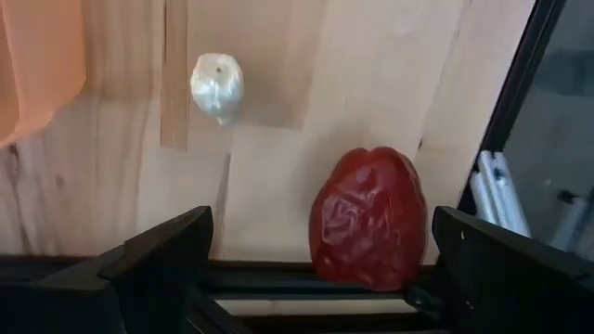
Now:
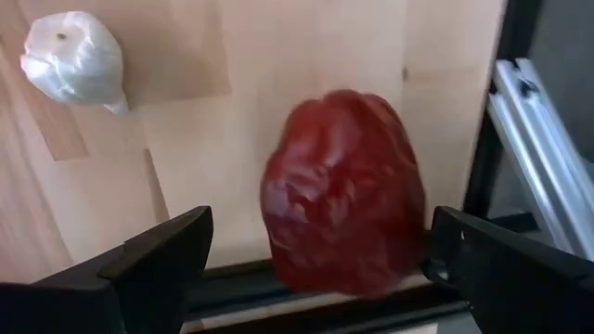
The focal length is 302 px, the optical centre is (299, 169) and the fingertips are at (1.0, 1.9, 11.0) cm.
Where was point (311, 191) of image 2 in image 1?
[358, 208]
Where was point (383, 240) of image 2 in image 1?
[402, 251]
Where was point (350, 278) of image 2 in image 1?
[372, 275]
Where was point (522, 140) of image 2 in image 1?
[490, 207]
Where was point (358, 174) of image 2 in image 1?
[393, 204]
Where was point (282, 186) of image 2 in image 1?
[337, 201]
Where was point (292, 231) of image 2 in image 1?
[339, 233]
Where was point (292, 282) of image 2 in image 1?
[328, 271]
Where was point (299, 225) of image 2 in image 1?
[345, 230]
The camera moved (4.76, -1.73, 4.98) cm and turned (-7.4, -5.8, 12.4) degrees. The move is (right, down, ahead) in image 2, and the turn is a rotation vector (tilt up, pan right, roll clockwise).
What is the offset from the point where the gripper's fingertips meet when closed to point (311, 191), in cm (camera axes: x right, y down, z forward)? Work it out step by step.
Same point in image 1: (358, 208)
Lens distortion: small
Without the rotation = (358, 208) rotated by (7.4, 5.8, -12.4) degrees = (393, 152)
Disparity in x = 393 - 311 = 82 px
Pixels from centre = 393 - 299 = 94 px
Depth = (focal length * move right - pixels from centre * move ahead) / disparity = (302 * 4.76 - 94 * 4.98) / 82 = (1437.52 - 468.12) / 82 = 969.4 / 82 = 11.8 cm
Right of the camera = (x - centre x) * depth / focal length = (311 - 299) * 11.8 / 302 = 0.5 cm
Down from the camera = (y - centre y) * depth / focal length = (191 - 169) * 11.8 / 302 = 0.9 cm
From the fingertips = (right, down, depth) - fingertips = (0.5, 0.9, 11.8) - (1.0, 1.9, 11.0) = (-0.5, -1.0, 0.8) cm
Between the fingers? maybe
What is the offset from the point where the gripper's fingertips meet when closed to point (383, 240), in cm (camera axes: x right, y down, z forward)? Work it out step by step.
Same point in image 1: (402, 251)
Lens distortion: small
Without the rotation = (402, 251) rotated by (7.4, 5.8, -12.4) degrees = (446, 186)
Disparity in x = 446 - 383 = 63 px
Pixels from centre = 446 - 299 = 147 px
Depth = (focal length * move right - pixels from centre * move ahead) / disparity = (302 * 4.76 - 147 * 4.98) / 63 = (1437.52 - 732.06) / 63 = 705.46 / 63 = 11.2 cm
Right of the camera = (x - centre x) * depth / focal length = (383 - 299) * 11.2 / 302 = 3.1 cm
Down from the camera = (y - centre y) * depth / focal length = (240 - 169) * 11.2 / 302 = 2.6 cm
From the fingertips = (right, down, depth) - fingertips = (3.1, 2.6, 11.2) - (1.0, 1.9, 11.0) = (2.1, 0.7, 0.2) cm
Between the fingers? maybe
